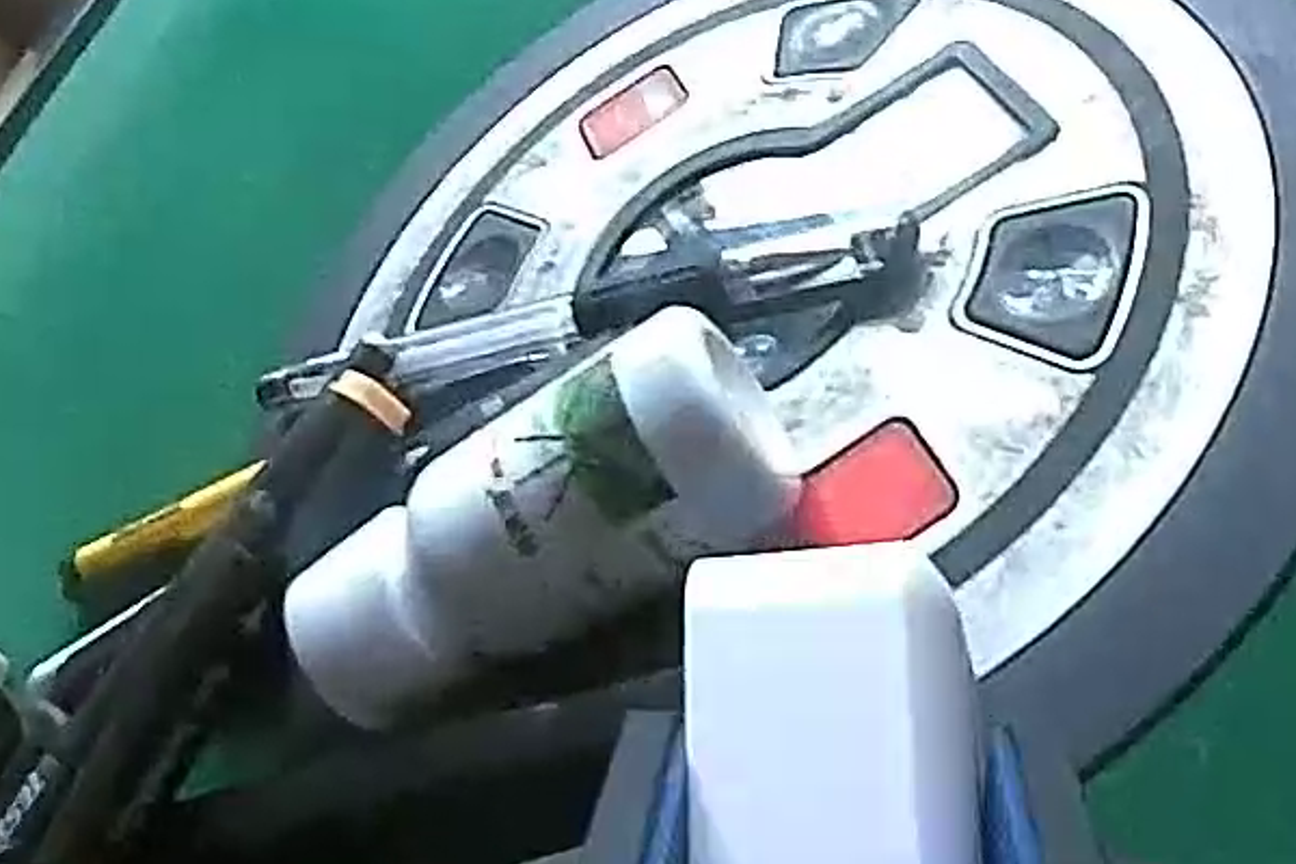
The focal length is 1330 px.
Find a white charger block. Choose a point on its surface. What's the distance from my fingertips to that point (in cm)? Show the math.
Where the fingertips would meet: at (854, 770), depth ≈ 12.9 cm
White charger block: at (832, 791), depth ≈ 10.8 cm
Forward = object depth − fingertip depth = 10.8 − 12.9 = -2.1 cm
Right of the fingertips ≈ -0.2 cm
Down from the fingertips ≈ -0.4 cm
Distance = √(forward² + right² + down²) = √((-2.1)² + (-0.2)² + (-0.4)²) = 2.1 cm
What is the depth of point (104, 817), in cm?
18.6
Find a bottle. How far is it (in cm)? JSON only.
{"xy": [530, 521], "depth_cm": 17.4}
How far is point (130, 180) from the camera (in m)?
0.386
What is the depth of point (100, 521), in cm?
28.1
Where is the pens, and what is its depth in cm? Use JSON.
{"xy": [206, 618], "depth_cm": 19.7}
